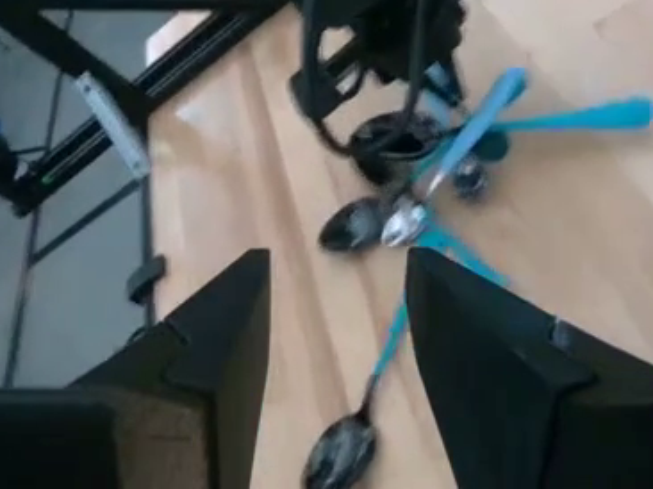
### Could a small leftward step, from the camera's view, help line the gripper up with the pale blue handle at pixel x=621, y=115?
no

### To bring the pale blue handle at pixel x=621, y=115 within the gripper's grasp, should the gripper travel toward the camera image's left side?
no

